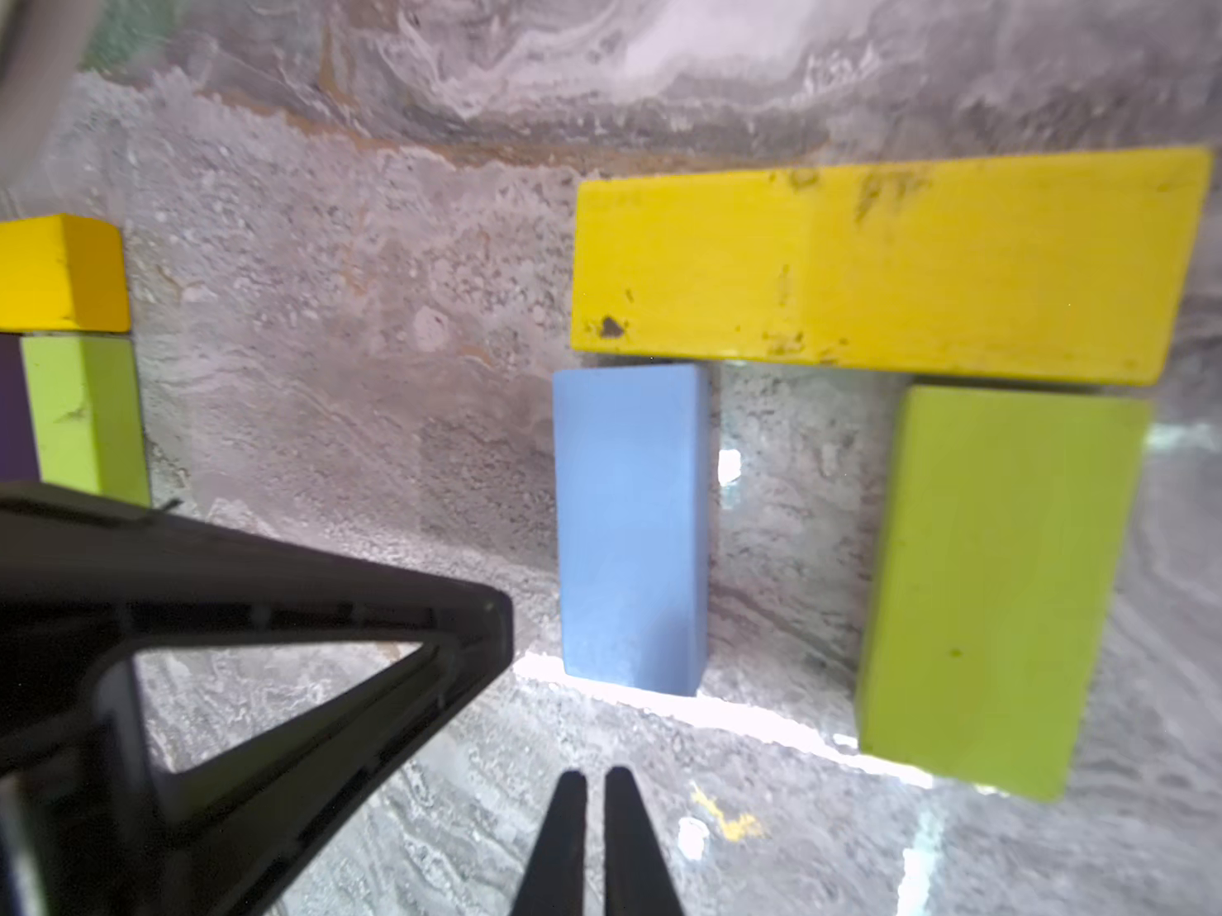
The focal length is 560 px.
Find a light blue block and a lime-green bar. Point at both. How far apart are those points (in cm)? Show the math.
Light blue block: at (634, 462), depth ≈ 10.5 cm
Lime-green bar: at (1015, 469), depth ≈ 8.3 cm
Offset across the image ≈ 5.5 cm
Depth offset = 10.5 - 8.3 = 2.2 cm
Straight-line distance = √(offset across the image² + depth offset²) = √(5.5² + 2.2²) = 5.9 cm
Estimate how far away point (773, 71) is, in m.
0.100
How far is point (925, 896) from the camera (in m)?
0.112
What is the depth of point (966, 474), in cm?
8.6
